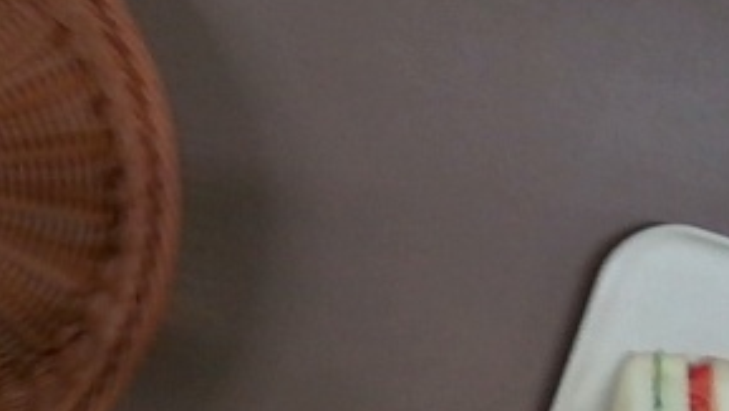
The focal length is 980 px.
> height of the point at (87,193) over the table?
around 0.016m
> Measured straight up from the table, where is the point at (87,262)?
around 0.015m
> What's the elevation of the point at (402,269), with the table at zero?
around 0.000m
